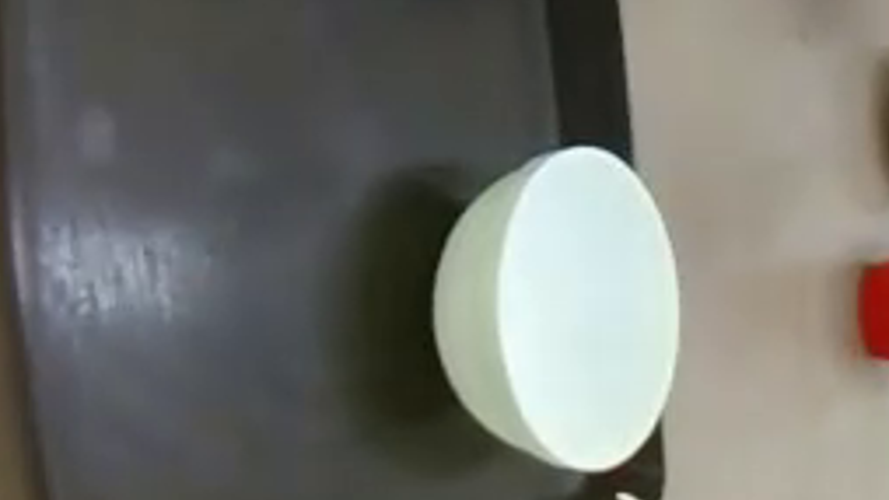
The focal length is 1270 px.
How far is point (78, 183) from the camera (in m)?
0.325
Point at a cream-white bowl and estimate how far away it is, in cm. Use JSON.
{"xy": [558, 284], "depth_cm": 42.0}
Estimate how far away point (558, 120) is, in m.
0.523
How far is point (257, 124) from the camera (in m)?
0.385
